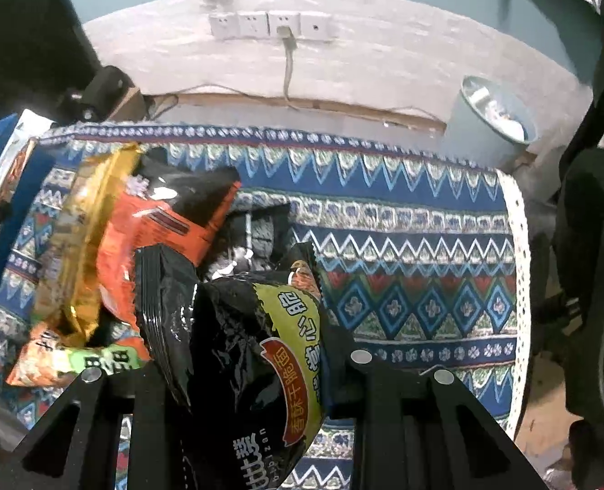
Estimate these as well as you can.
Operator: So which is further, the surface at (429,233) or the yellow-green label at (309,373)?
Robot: The surface at (429,233).
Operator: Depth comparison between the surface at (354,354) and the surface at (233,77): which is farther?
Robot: The surface at (233,77).
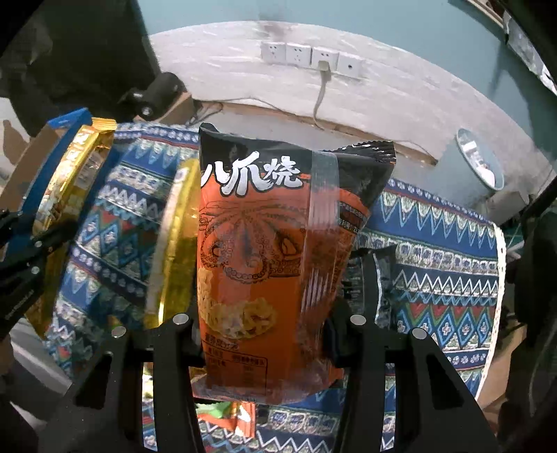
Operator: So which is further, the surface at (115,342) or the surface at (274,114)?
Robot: The surface at (274,114).
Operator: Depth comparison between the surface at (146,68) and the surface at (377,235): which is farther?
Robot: The surface at (146,68).
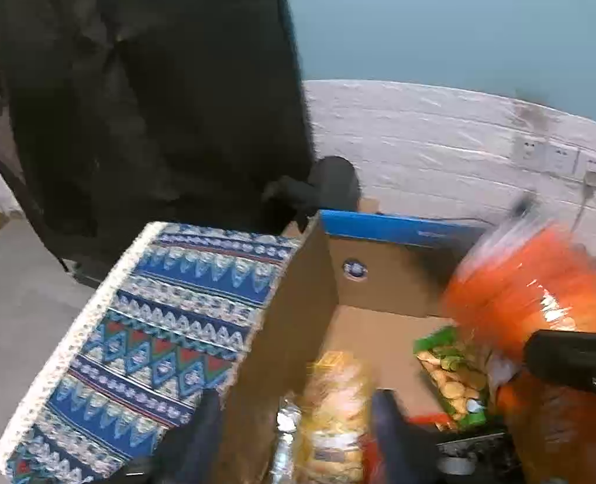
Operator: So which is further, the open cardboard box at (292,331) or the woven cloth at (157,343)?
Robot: The woven cloth.
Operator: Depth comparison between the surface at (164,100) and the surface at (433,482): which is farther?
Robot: The surface at (164,100).
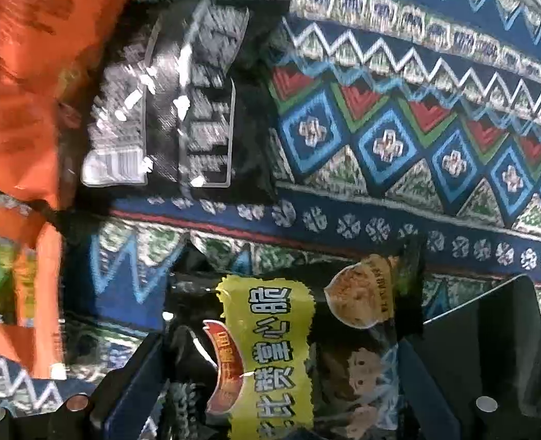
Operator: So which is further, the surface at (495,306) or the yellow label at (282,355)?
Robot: The surface at (495,306).
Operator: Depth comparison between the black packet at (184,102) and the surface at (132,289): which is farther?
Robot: The surface at (132,289).
